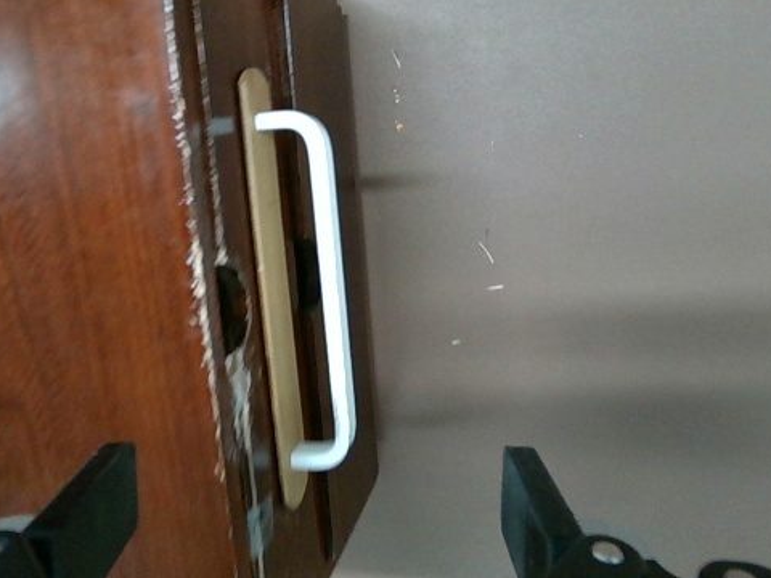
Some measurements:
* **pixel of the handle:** x=331, y=299
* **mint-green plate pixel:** Not in the image
